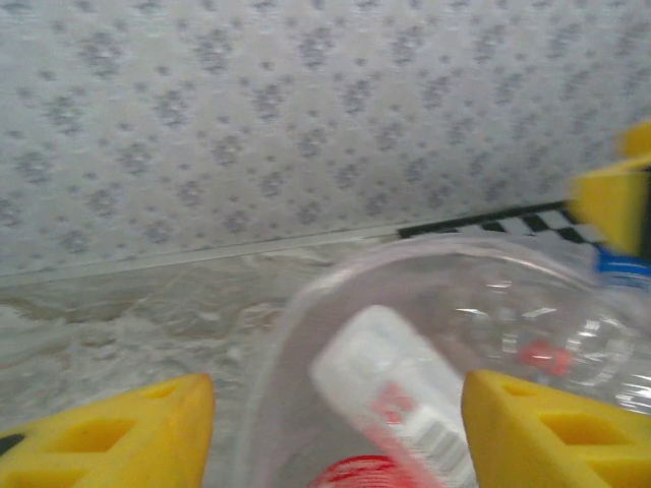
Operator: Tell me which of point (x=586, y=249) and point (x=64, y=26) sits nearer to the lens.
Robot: point (x=64, y=26)
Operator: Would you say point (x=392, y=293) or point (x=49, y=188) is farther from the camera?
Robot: point (x=49, y=188)
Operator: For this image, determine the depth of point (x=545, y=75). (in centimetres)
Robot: 57.5 centimeters
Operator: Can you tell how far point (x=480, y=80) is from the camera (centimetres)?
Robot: 55.4 centimeters
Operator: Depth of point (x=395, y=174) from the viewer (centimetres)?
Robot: 64.0 centimeters
